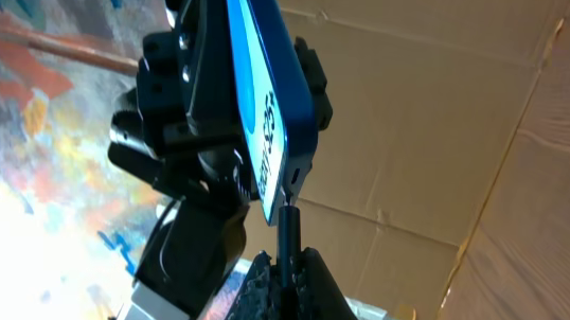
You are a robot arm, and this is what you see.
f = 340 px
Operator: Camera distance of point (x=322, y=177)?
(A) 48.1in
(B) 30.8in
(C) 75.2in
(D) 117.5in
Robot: (B) 30.8in
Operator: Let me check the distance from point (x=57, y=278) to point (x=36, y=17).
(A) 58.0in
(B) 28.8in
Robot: (B) 28.8in
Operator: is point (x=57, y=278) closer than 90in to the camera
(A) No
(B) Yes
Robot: (B) Yes
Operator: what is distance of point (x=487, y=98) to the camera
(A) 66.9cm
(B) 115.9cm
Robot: (A) 66.9cm
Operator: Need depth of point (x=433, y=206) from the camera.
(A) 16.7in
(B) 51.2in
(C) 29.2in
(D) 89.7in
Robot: (C) 29.2in
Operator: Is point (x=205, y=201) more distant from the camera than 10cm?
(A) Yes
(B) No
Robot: (A) Yes
